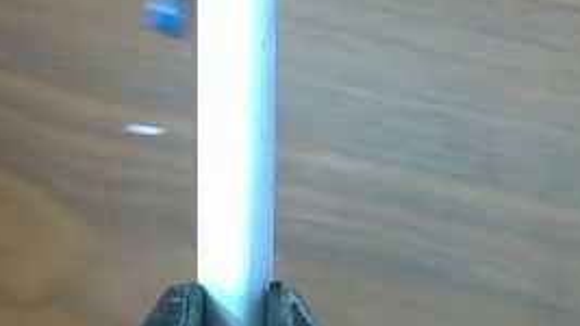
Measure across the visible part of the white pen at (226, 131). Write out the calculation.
True span ≈ 1.3 cm
Edges: (198, 131), (274, 131)
Span in pixels = 274 - 198 = 76 px
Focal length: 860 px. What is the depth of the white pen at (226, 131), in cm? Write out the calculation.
Distance from the camera = focal length · true span / span in pixels = 860 · 1.3 / 76 = 14.7 cm
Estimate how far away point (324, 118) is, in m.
0.281
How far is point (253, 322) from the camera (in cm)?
14.3
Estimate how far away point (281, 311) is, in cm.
12.9
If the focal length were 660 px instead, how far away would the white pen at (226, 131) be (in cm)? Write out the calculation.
Distance from the camera = focal length · true span / span in pixels = 660 · 1.3 / 76 = 11.3 cm
